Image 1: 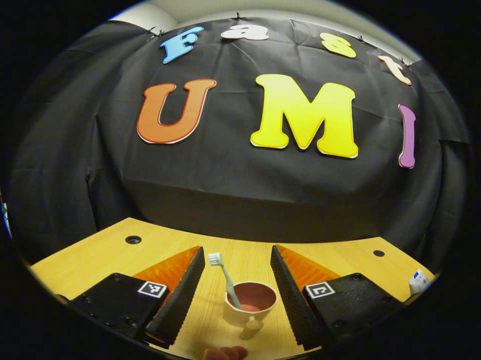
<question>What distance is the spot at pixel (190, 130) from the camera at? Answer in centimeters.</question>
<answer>45.2</answer>
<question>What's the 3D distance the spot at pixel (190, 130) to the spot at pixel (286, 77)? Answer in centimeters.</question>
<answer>37.2</answer>
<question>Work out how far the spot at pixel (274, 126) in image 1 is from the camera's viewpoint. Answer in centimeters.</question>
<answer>42.9</answer>
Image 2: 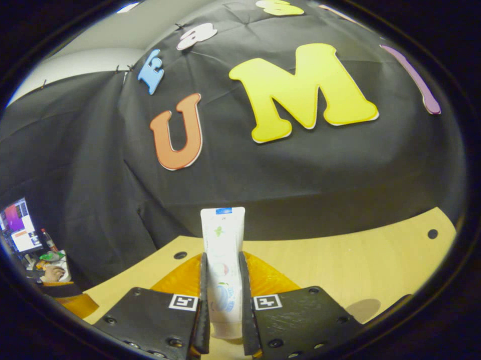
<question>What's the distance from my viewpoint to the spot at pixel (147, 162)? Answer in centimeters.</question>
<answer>69.4</answer>
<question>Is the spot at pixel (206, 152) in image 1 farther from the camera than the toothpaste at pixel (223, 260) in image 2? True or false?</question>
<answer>true</answer>
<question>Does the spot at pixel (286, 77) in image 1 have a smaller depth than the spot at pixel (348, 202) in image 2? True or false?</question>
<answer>false</answer>
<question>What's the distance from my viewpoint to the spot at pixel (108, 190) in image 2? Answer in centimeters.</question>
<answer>68.8</answer>
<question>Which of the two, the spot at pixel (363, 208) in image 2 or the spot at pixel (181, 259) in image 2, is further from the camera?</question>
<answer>spot at pixel (181, 259) in image 2</answer>
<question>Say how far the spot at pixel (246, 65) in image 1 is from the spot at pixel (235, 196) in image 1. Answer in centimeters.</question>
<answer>51.8</answer>
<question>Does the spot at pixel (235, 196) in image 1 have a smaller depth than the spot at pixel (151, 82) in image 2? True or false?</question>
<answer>true</answer>
